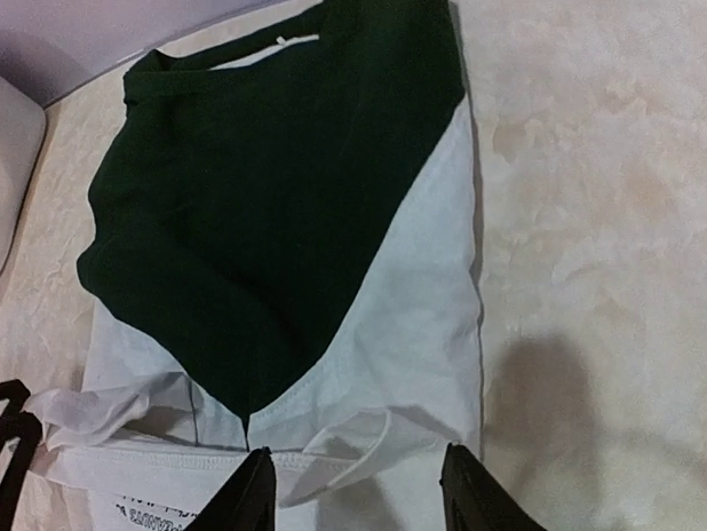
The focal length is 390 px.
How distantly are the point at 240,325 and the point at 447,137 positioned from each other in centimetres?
11.4

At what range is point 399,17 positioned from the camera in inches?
5.79

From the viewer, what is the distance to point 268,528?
79 mm

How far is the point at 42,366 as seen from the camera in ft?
0.805

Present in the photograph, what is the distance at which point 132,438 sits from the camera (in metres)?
0.166

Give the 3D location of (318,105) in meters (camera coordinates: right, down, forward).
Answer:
(-0.017, -0.077, 0.179)

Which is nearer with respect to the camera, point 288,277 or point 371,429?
point 371,429

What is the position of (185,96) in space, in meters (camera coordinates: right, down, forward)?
(-0.109, -0.109, 0.221)

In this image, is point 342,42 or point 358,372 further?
point 342,42

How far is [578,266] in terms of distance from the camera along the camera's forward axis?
144mm

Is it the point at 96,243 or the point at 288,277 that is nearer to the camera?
the point at 288,277

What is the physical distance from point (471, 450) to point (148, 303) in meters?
0.167

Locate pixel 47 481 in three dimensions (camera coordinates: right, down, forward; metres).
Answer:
(-0.255, 0.179, 0.220)

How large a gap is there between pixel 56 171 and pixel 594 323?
44.5cm

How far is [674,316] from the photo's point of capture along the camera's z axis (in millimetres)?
124

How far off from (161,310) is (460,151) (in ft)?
0.514

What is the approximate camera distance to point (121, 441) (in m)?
0.161

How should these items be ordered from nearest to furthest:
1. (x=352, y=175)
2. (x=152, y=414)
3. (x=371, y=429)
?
(x=371, y=429) < (x=352, y=175) < (x=152, y=414)

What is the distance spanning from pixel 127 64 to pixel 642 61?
41.6 cm

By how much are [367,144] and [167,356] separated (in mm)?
149

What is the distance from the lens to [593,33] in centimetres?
16.2

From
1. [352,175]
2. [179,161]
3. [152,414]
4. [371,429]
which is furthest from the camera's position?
[179,161]

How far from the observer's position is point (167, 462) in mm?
145
